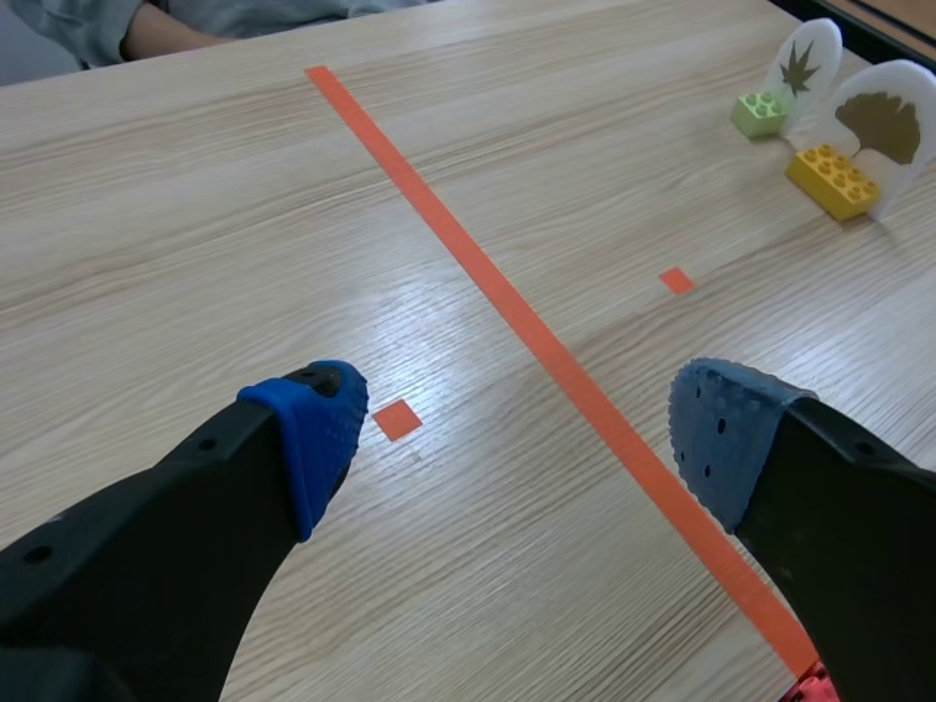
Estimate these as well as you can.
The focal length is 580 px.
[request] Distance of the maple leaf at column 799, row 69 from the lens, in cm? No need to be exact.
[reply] Approximately 44 cm.
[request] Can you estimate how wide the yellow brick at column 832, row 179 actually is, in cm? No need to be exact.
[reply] Approximately 4 cm.
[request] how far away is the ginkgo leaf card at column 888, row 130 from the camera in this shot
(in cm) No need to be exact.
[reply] Approximately 40 cm.
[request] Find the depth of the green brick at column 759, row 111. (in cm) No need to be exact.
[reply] Approximately 45 cm.
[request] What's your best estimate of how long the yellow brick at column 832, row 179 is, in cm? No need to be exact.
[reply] Approximately 7 cm.
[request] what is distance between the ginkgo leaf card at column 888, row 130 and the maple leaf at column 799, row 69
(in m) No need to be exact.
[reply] Approximately 0.09 m.
